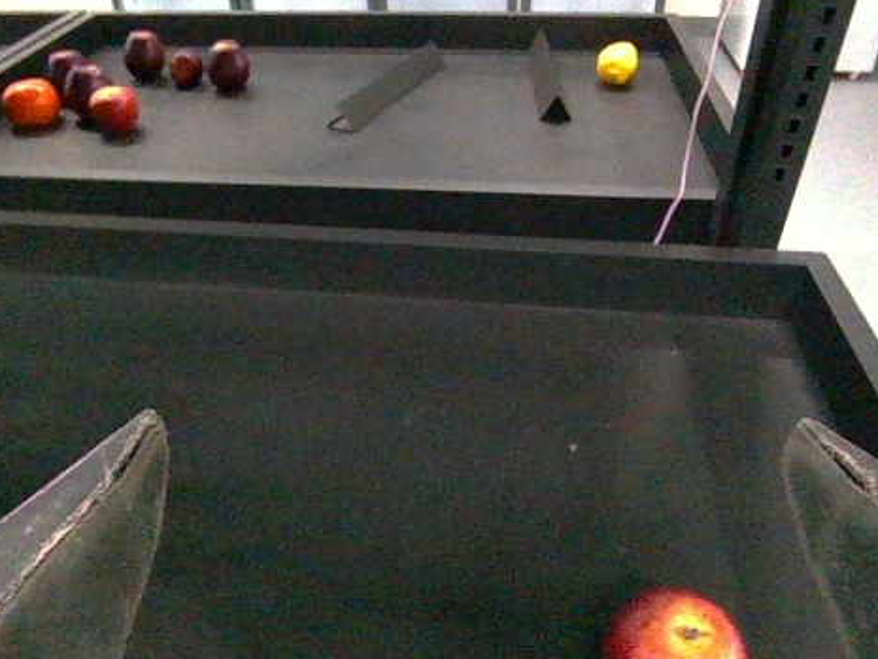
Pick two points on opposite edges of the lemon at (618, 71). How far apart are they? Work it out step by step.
True size ≈ 8.2 cm
Edge pixels: (618, 42), (618, 89)
Apparent size = 89 − 42 = 47 px
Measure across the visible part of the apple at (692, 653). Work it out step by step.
True size ≈ 8.0 cm
Edge pixels: (603, 653), (746, 653)
Apparent size = 746 − 603 = 143 px
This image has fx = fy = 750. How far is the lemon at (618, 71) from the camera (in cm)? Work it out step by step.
Distance from the camera = focal length × true size ÷ apparent size = 750 × 8.2 ÷ 47 = 130.9 cm
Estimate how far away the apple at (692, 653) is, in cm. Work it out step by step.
Distance from the camera = focal length × true size ÷ apparent size = 750 × 8.0 ÷ 143 = 42.0 cm
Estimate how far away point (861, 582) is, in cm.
8.5
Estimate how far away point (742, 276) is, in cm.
75.6
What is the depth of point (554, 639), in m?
0.49
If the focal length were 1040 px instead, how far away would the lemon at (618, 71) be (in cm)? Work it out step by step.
Distance from the camera = focal length × true size ÷ apparent size = 1040 × 8.2 ÷ 47 = 181.4 cm
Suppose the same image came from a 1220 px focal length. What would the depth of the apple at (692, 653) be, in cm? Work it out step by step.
Distance from the camera = focal length × true size ÷ apparent size = 1220 × 8.0 ÷ 143 = 68.3 cm
